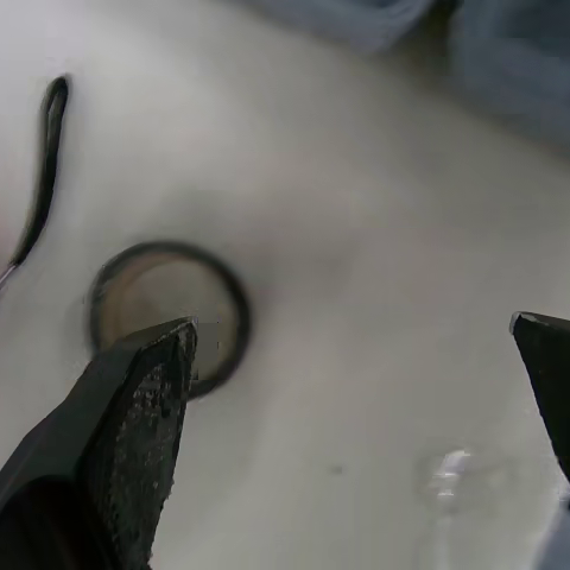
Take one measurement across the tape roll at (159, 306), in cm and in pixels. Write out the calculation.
Real size ≈ 4.6 cm
Edges: (96, 278), (247, 346)
Size in pixels = √((247 − 96)² + (346 − 278)²) = 166 px
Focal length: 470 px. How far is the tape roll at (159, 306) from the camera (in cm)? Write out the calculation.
Distance from the camera = focal length × real size / size in pixels = 470 × 4.6 / 166 = 13.0 cm
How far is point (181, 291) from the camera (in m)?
0.130
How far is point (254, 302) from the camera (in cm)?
13.1
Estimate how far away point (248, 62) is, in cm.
13.2
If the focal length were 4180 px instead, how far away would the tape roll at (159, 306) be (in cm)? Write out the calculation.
Distance from the camera = focal length × real size / size in pixels = 4180 × 4.6 / 166 = 115.8 cm
